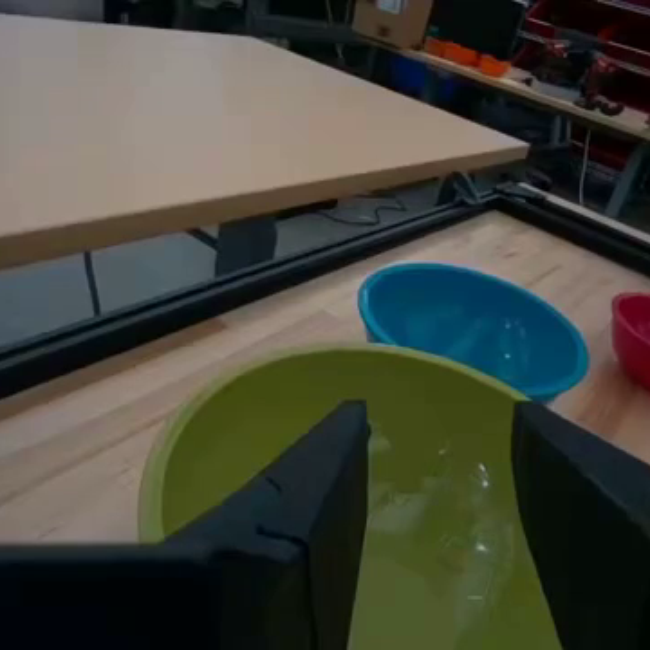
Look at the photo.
Is a 20 centimetres forward movement of the gripper going to overshoot the blue bowl near (445, 309) with the fingertips?
A. Yes B. No
-> B. No
Right or left? Which way must the blue bowl near (445, 309) be moved for it to appear horizontally centred in the photo?
A. right B. left
-> B. left
